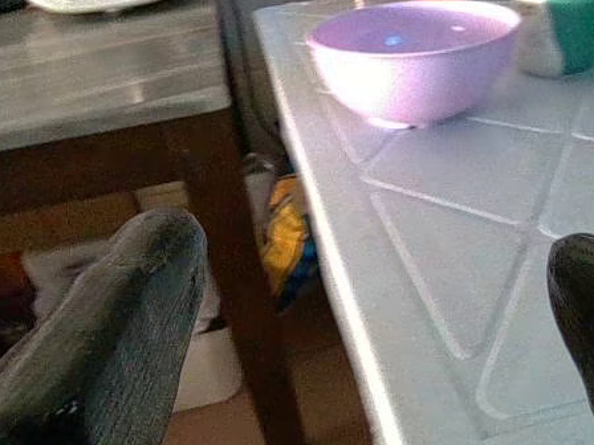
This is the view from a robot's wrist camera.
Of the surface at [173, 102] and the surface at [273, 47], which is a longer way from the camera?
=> the surface at [273, 47]
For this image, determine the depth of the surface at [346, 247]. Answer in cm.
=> 26.7 centimeters
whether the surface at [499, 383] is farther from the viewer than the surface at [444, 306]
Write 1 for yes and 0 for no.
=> 0
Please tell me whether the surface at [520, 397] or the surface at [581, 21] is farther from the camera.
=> the surface at [581, 21]
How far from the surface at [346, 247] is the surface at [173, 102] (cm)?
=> 29.4 centimeters
